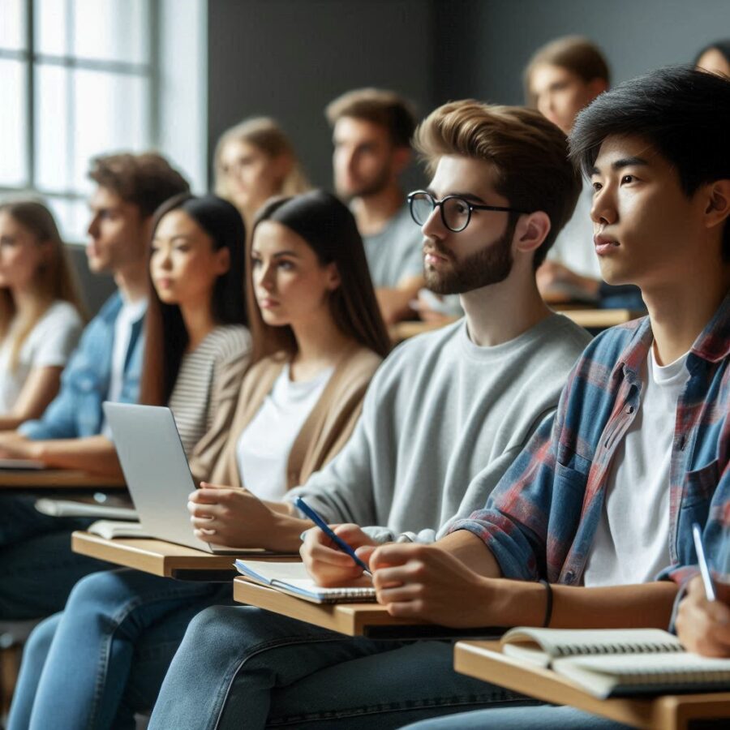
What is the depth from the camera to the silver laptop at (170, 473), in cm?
335.3
